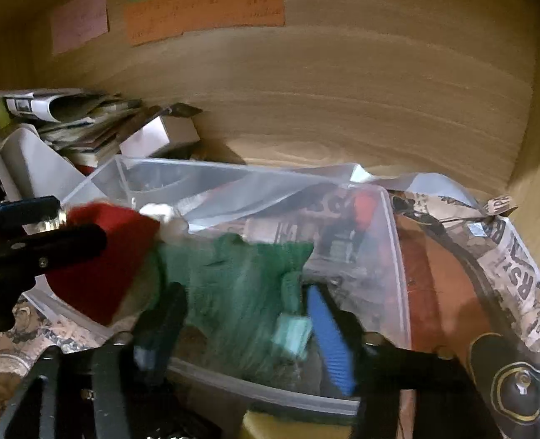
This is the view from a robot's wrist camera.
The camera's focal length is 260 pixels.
- viewer distance to pixel x=302, y=206: 9 inches
- viewer distance to pixel x=249, y=113: 11 inches
- viewer distance to pixel x=331, y=23: 8 inches
- viewer distance to pixel x=262, y=396: 3 inches
